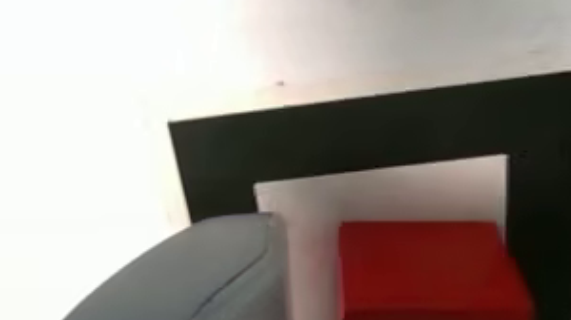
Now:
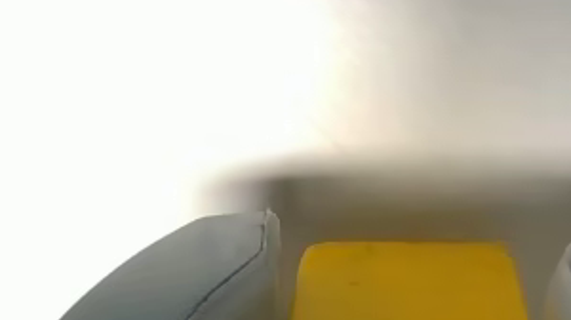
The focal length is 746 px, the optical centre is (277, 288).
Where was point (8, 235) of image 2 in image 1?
out of view
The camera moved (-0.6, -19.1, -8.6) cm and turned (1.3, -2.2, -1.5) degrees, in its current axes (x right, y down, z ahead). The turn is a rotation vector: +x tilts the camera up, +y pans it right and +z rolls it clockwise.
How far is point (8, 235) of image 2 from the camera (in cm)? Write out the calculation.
Same point in image 1: out of view, so can't triangulate
Estimated depth ≈ 17.2 cm
